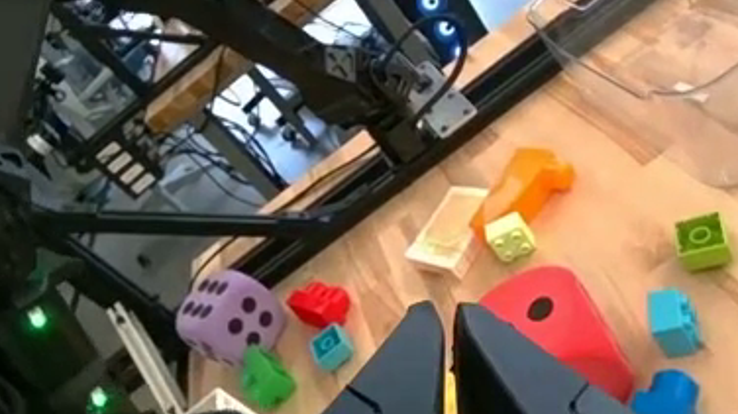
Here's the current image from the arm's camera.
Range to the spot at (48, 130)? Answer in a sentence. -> The camera sees the spot at (48, 130) at a depth of 1601 mm.
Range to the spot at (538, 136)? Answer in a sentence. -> The camera sees the spot at (538, 136) at a depth of 645 mm.
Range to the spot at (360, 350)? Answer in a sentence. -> The camera sees the spot at (360, 350) at a depth of 591 mm.
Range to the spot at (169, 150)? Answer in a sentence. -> The camera sees the spot at (169, 150) at a depth of 1823 mm.
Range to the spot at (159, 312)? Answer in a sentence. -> The camera sees the spot at (159, 312) at a depth of 734 mm.
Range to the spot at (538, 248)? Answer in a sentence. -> The camera sees the spot at (538, 248) at a depth of 542 mm.
